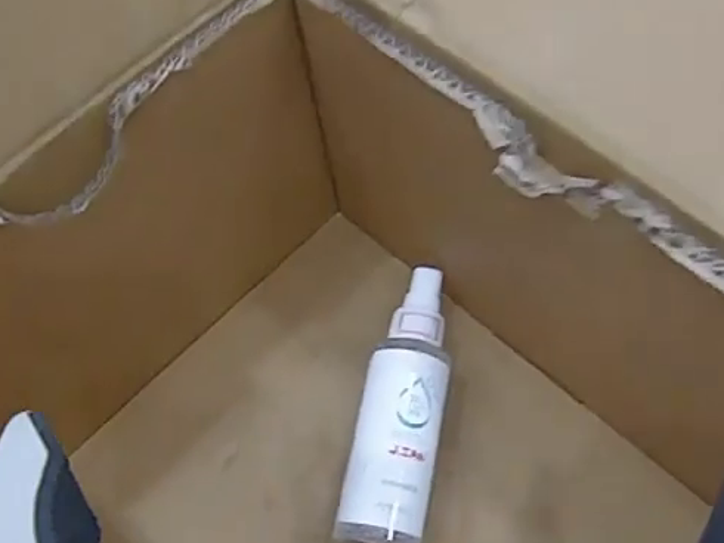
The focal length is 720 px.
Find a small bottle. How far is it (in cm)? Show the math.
Location: (402, 407)
Edge pixels: (362, 399), (441, 414)
Size in the image = sqrt((441 - 362)^2 + (414 - 399)^2) = 80 px
Physical size ≈ 3.6 cm
Depth = focal length * physical size / size in the image = 720 * 3.6 / 80 = 32.4 cm
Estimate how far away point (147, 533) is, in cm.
33.0
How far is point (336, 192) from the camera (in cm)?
37.6
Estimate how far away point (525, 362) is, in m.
0.360
